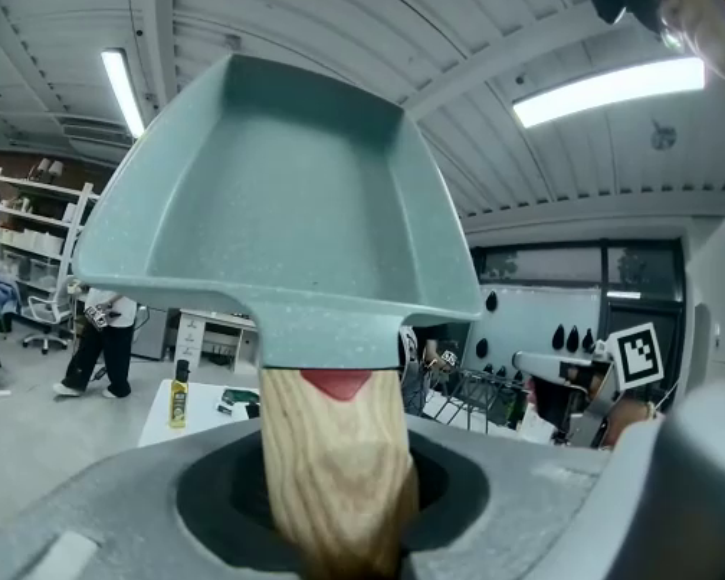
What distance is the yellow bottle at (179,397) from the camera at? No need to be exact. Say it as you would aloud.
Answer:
Forty-five centimetres.
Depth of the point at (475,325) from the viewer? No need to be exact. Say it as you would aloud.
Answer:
Three hundred nine centimetres.
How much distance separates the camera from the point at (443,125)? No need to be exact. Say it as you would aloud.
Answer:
One hundred sixty-eight centimetres.
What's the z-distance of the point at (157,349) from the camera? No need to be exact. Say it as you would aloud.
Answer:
One hundred ninety-nine centimetres.
